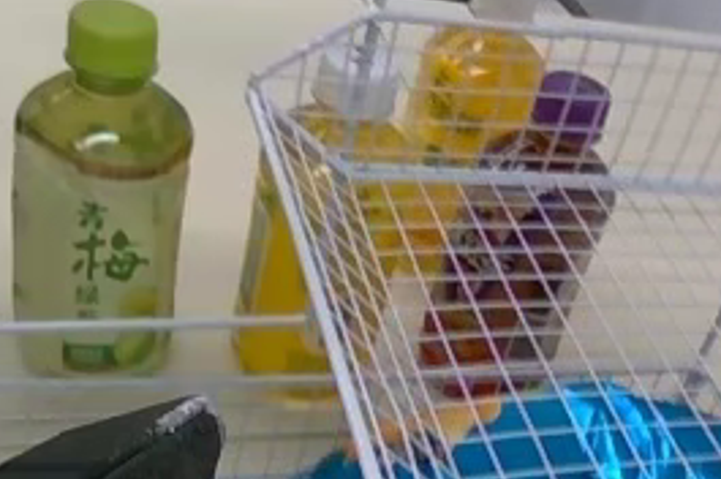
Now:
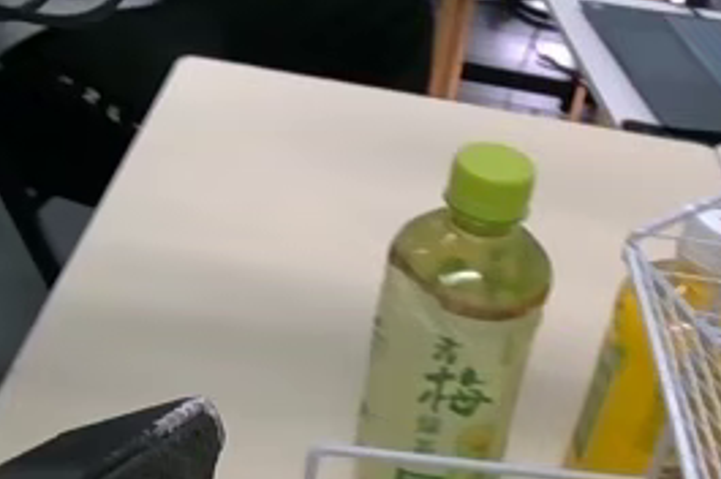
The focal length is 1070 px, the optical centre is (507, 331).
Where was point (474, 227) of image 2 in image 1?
[101, 86]
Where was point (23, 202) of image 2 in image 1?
out of view
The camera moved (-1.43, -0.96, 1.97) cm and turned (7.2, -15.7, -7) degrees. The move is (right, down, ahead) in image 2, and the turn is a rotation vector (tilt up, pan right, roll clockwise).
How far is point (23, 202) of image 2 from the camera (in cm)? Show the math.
Match in image 1: out of view, so can't triangulate
Depth by eye ≈ 111.3 cm
